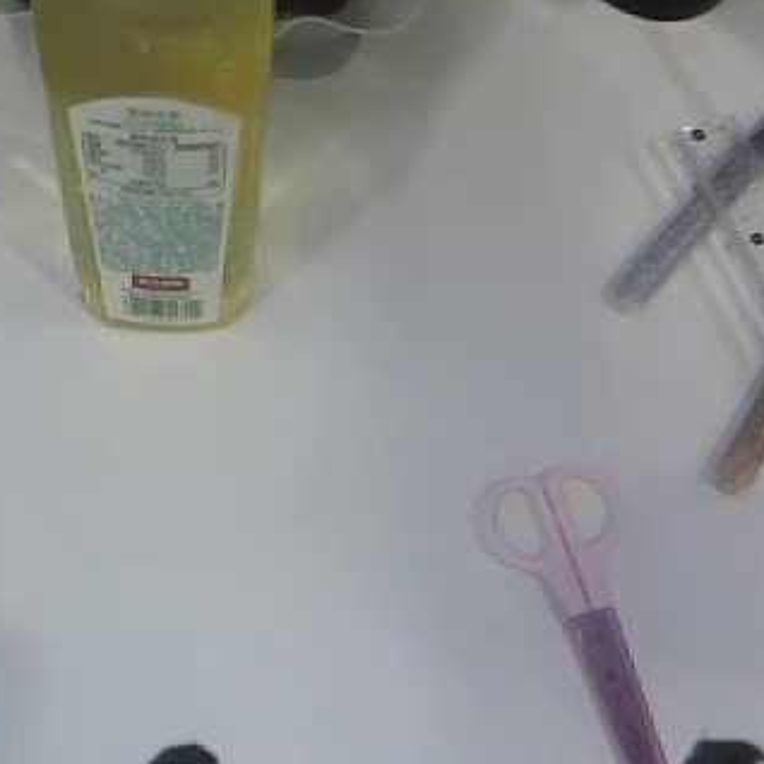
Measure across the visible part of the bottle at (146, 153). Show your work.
Real size ≈ 5.7 cm
Opposite edges: (56, 153), (265, 153)
Size in the image = 265 - 56 = 209 px
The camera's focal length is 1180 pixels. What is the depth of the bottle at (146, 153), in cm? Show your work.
Depth = focal length × real size / size in the image = 1180 × 5.7 / 209 = 32.2 cm
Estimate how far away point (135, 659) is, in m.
0.38
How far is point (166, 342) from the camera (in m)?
0.42
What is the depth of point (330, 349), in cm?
42.9
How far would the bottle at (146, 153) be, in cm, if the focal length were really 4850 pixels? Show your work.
Depth = focal length × real size / size in the image = 4850 × 5.7 / 209 = 132.3 cm
